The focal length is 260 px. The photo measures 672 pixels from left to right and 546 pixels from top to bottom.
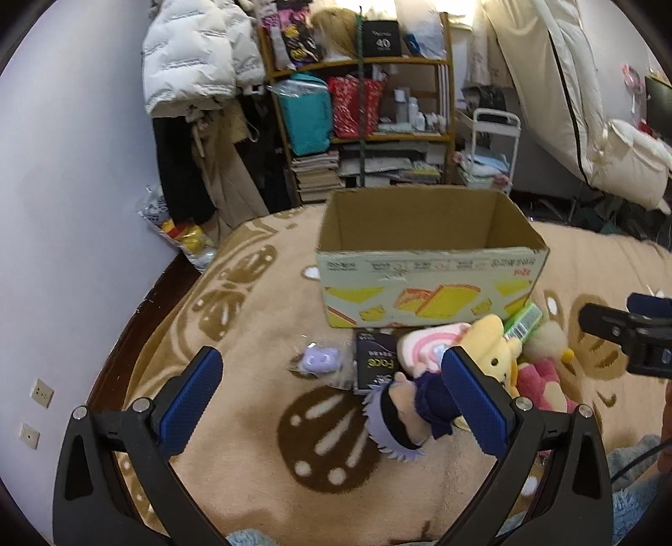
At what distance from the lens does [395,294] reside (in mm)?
255

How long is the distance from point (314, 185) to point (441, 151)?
0.572 meters

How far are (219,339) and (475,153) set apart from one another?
104.6cm

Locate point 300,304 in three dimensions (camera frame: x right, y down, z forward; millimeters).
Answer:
(-43, 41, 341)

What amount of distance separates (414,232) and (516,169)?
50.02 inches

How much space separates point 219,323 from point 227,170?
802 millimetres

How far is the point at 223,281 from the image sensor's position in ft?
1.360

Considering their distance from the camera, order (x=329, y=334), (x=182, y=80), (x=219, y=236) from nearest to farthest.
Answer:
1. (x=329, y=334)
2. (x=182, y=80)
3. (x=219, y=236)

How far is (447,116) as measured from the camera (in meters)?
0.825

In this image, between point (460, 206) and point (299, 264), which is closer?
point (460, 206)

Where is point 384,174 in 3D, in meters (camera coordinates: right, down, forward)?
(0.223, -0.423, 1.038)

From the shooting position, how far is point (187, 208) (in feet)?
2.893

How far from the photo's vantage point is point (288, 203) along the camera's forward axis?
117.3 centimetres

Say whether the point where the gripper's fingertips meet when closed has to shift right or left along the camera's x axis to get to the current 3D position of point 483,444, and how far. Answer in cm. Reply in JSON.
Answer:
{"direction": "right", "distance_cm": 5.1}

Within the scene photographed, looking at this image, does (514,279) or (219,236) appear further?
(219,236)

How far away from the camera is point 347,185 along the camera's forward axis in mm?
1085

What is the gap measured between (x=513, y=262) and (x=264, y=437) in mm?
307

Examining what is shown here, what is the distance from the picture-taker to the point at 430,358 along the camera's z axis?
0.717 feet

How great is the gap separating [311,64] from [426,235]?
0.850 metres

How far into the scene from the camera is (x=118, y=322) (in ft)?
2.643

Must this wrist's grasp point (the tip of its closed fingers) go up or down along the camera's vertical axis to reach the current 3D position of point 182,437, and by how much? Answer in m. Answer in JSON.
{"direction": "down", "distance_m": 0.019}

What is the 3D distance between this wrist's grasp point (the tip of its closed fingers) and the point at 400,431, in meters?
0.118

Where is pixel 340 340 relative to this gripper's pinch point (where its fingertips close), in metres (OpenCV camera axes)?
(0.010, 0.042, 0.163)

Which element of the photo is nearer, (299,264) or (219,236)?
(299,264)

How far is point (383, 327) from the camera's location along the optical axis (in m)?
0.298

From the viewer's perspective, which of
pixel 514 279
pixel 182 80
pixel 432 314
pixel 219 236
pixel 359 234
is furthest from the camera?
pixel 219 236

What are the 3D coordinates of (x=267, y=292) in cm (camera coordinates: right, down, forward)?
(-9.4, 2.7, 36.9)
